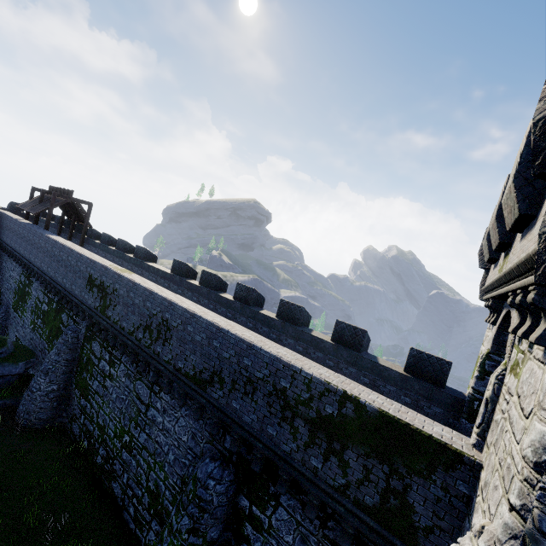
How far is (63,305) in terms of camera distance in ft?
60.8

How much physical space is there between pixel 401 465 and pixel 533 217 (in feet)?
19.0

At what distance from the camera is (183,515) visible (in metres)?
8.91

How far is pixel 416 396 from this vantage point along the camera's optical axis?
9617mm

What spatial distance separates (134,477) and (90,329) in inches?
328

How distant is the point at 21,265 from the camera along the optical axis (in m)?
24.4

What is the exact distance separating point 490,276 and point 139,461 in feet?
53.7

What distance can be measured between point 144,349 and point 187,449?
4409 mm

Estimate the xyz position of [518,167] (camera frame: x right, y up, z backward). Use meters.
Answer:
(4.50, 1.93, -5.01)

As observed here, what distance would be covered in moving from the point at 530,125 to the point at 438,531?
27.0ft

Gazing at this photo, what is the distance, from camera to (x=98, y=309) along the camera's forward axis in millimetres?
14773

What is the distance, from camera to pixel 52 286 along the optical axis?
1908 cm

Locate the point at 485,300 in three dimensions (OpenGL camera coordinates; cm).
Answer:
(831, -108, -1066)

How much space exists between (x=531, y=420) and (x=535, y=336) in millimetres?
1160

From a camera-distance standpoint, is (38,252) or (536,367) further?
(38,252)

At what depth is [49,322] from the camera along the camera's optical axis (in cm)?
1953

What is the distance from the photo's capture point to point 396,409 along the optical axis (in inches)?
269

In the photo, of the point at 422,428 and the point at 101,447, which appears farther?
the point at 101,447

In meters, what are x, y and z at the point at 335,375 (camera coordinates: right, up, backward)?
(1.83, -2.99, -7.95)

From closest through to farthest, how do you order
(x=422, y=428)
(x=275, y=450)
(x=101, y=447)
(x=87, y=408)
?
(x=422, y=428)
(x=275, y=450)
(x=101, y=447)
(x=87, y=408)

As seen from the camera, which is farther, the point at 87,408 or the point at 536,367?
the point at 87,408

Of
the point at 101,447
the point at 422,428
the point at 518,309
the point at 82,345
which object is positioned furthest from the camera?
the point at 82,345

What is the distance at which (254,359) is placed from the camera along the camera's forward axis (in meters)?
8.76
